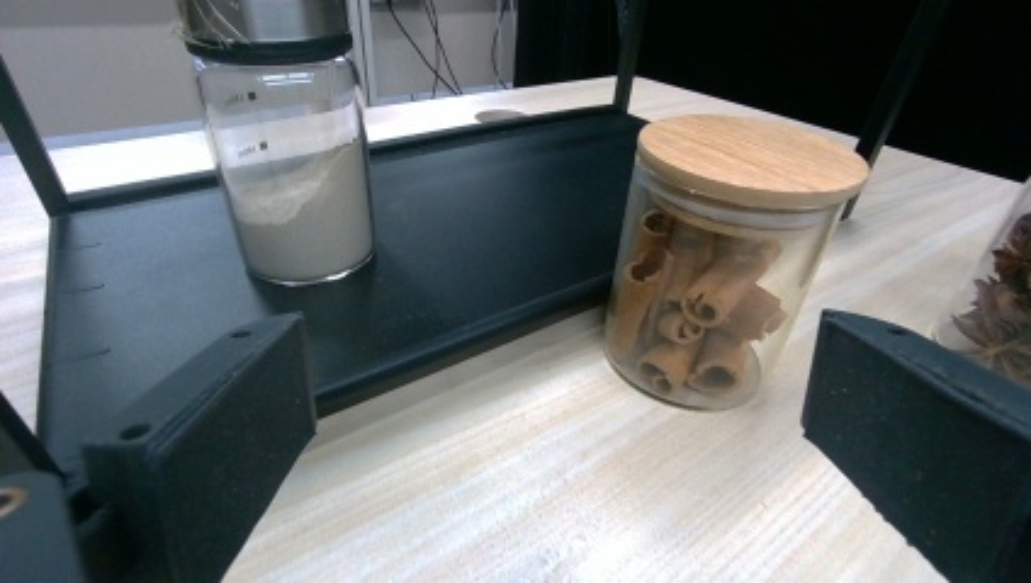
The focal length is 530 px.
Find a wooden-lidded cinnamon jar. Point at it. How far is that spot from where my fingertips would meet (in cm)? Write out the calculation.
Where the fingertips would meet: at (560, 327), depth ≈ 11.4 cm
Wooden-lidded cinnamon jar: at (730, 265), depth ≈ 18.2 cm
Forward = object depth - fingertip depth = 18.2 - 11.4 = 6.8 cm
Right of the fingertips ≈ 6.5 cm
Down from the fingertips ≈ -1.7 cm
Distance = √(forward² + right² + down²) = √(6.8² + 6.5² + (-1.7)²) = 9.6 cm
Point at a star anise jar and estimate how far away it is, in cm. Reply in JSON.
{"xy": [1003, 302], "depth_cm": 22.5}
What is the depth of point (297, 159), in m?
0.23
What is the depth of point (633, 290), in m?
0.21
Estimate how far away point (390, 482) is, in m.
0.18
